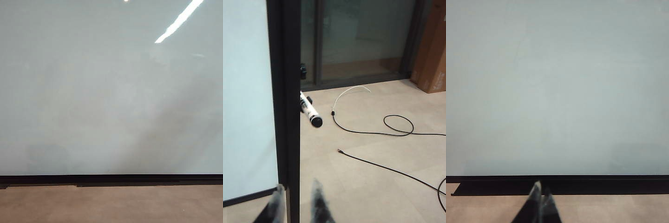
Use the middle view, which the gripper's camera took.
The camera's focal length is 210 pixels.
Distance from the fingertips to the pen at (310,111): 191mm.
